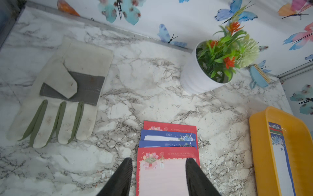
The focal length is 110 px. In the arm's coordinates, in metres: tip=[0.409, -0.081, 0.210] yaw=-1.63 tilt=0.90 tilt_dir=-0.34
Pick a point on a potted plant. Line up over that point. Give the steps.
Potted plant: at (220, 56)
Where the gripper would land: (131, 152)
Offset right in the image ≈ 0.154 m
Offset up in the image ≈ 0.182 m
Image right, in the arm's axes = (cos(yaw), sin(yaw)) = (cos(-1.63), sin(-1.63)) = (-0.059, -0.998)
Image up, in the arm's axes = (-sin(yaw), cos(yaw)) = (0.998, -0.059)
Move = offset right × image right + offset up × image up = 0.154 × (-0.059, -0.998) + 0.182 × (0.998, -0.059) = (0.173, -0.164) m
Target = tip + move = (0.409, -0.081) + (0.173, -0.164) = (0.582, -0.245) m
Distance to move = √(0.173² + (-0.164)²) = 0.238 m
Lined up before the move (within 0.02 m)? 0.238 ≥ 0.02, so no
